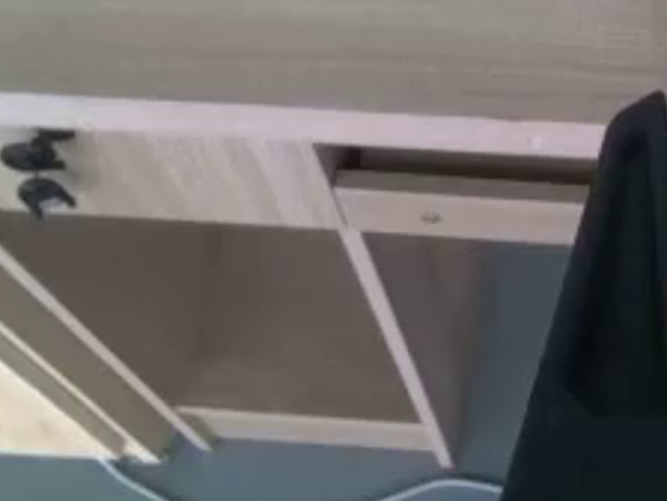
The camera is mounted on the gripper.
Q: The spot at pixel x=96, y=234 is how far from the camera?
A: ~914 mm.
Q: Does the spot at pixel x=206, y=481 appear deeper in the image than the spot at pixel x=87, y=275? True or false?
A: True.
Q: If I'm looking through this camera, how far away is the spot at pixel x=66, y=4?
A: ~563 mm.
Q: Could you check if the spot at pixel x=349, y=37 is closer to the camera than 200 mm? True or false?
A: False.
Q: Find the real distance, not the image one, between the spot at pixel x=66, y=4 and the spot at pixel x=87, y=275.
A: ~386 mm.
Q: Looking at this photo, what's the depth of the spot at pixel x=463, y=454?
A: ~1115 mm.
